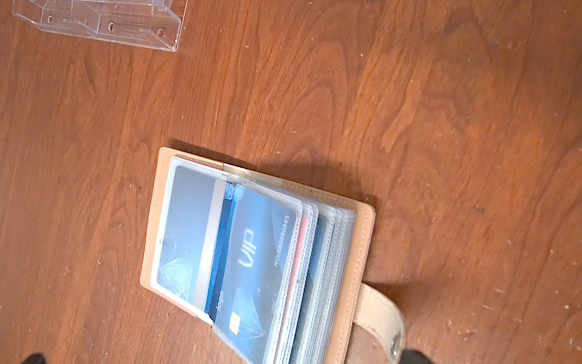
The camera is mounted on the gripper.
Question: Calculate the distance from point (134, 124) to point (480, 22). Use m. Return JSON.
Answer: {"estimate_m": 0.245}

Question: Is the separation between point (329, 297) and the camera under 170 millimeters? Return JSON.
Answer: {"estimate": false}

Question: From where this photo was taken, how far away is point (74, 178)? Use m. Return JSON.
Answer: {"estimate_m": 0.335}

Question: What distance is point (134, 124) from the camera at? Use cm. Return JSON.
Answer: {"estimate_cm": 30.0}

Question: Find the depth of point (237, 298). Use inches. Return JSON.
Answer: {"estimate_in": 9.2}

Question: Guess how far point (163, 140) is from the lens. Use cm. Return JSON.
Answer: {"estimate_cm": 28.6}

